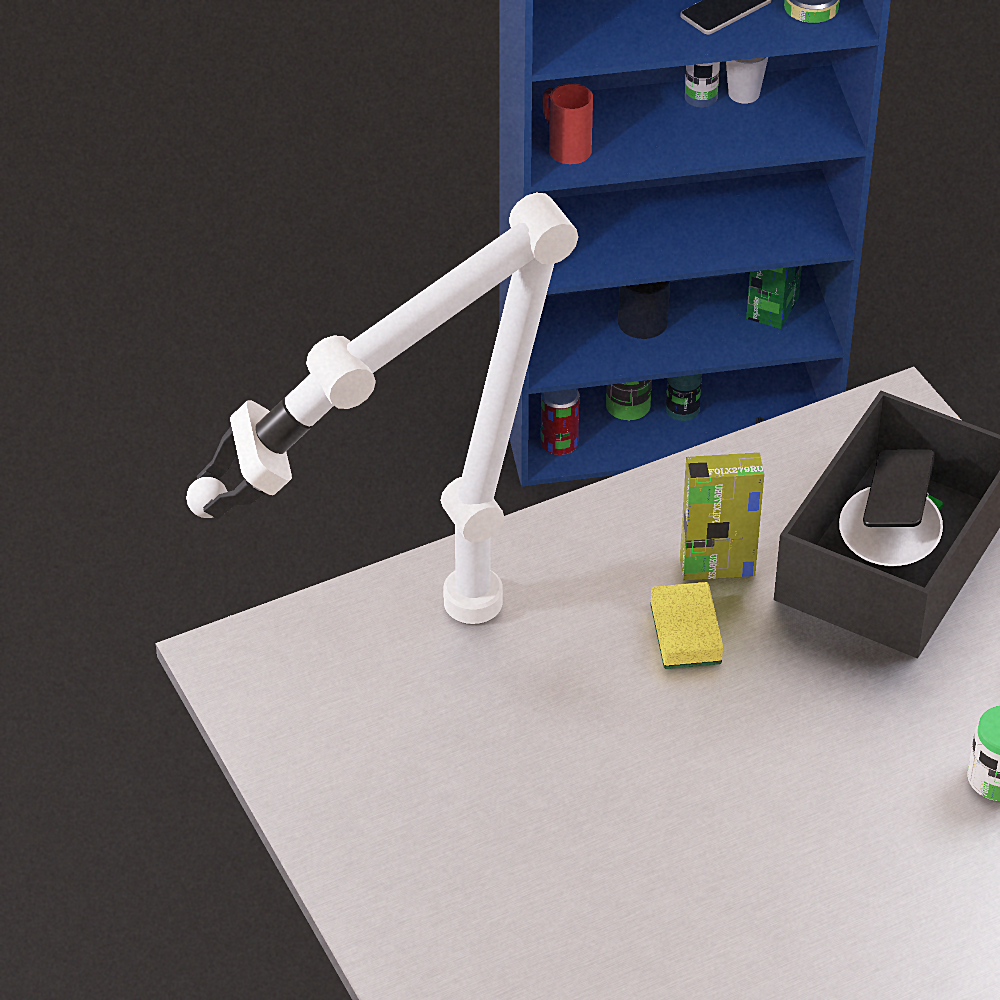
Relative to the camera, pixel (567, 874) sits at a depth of 11.5 feet.
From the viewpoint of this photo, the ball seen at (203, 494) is 11.3 feet away.
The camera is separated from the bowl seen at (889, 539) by 12.6 feet.
